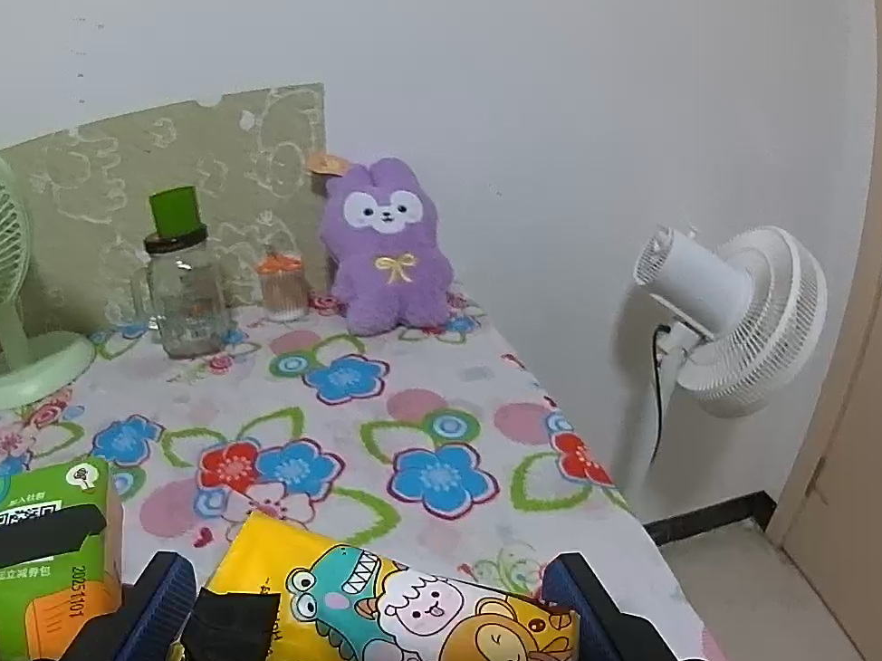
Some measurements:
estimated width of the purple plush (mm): 117
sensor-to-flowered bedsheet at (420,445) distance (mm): 445
